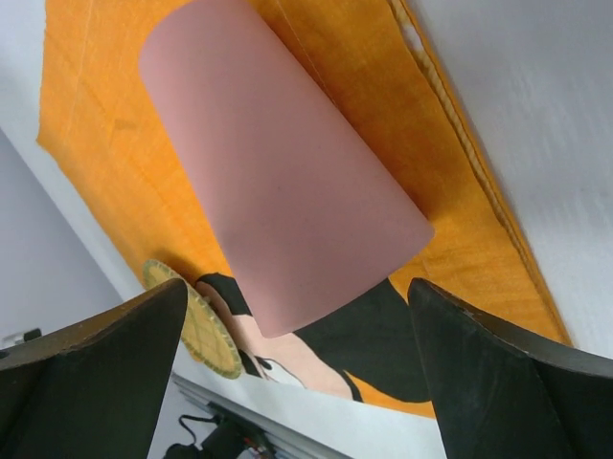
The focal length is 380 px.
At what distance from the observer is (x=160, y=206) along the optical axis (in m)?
0.370

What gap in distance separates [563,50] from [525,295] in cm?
9.7

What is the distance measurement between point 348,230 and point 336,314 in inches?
5.74

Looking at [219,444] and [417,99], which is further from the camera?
[219,444]

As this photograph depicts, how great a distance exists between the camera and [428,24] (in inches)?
5.12

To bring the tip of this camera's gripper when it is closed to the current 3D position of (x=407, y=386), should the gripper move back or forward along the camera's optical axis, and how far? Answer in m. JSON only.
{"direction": "forward", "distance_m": 0.106}

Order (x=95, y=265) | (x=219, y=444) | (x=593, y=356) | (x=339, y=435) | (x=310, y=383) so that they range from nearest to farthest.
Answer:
(x=593, y=356)
(x=310, y=383)
(x=339, y=435)
(x=219, y=444)
(x=95, y=265)

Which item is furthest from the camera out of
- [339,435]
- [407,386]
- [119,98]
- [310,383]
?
[339,435]

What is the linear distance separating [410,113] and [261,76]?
61 millimetres

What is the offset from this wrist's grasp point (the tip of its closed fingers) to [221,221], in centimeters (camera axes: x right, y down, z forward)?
(-3.0, -2.5, 0.2)

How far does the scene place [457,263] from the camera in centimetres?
17.5

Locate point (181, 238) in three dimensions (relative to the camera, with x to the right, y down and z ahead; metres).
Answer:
(-0.126, 0.006, 0.378)

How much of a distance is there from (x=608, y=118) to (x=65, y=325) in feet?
3.035

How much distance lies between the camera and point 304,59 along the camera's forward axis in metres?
0.171

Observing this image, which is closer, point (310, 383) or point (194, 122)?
point (194, 122)

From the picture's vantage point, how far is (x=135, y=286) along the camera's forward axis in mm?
644

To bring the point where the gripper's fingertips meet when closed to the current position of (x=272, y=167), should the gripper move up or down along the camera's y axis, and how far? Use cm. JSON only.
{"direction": "up", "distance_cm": 4.4}

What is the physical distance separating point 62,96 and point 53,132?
0.122 meters

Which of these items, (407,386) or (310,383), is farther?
(310,383)

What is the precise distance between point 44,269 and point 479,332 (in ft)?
2.939

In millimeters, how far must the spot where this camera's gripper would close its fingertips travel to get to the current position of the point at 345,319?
122

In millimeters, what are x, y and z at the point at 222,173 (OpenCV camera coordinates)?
(-32, -23, 144)

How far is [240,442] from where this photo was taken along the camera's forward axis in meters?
0.634

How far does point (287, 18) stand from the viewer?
164 mm

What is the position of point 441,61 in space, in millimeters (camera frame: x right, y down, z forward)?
(48, -62, 134)

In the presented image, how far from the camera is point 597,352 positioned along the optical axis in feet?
0.506

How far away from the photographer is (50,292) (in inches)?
30.32
